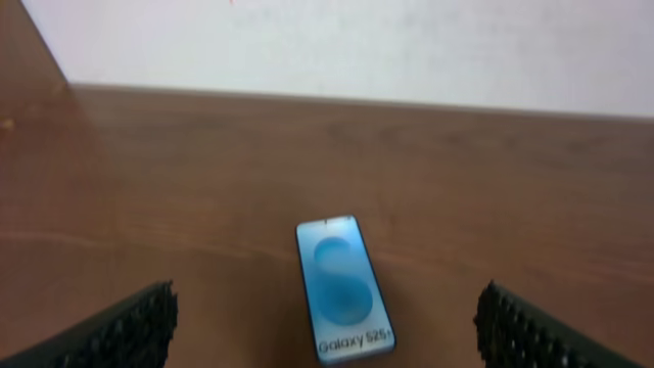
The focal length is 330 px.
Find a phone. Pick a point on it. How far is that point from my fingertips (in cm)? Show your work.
Where the fingertips would meet: at (325, 302), depth ≈ 9.5 cm
Phone: at (348, 316), depth ≈ 31.7 cm
Ahead = object depth - fingertip depth = 31.7 - 9.5 = 22.2 cm
Right of the fingertips ≈ 2.0 cm
Down from the fingertips ≈ 9.3 cm
Distance = sqrt(ahead^2 + right^2 + down^2) = sqrt(22.2^2 + 2.0^2 + 9.3^2) = 24.2 cm
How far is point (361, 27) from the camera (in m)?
0.53
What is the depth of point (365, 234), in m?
0.40
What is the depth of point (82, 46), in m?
0.58
